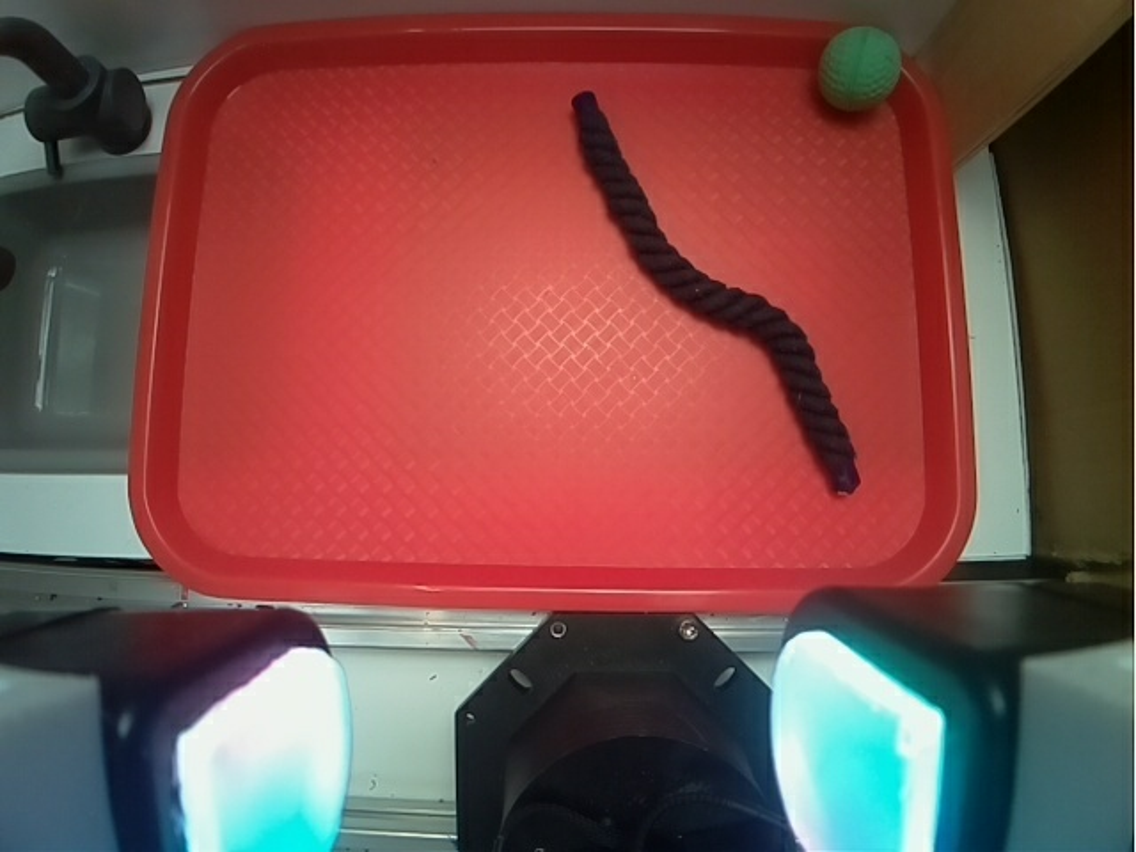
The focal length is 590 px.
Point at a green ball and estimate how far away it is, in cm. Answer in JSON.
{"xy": [861, 68], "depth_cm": 27.2}
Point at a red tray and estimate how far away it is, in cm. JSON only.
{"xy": [357, 552], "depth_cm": 28.8}
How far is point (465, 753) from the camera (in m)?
0.267
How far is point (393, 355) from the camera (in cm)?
29.7
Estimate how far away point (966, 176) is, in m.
0.302
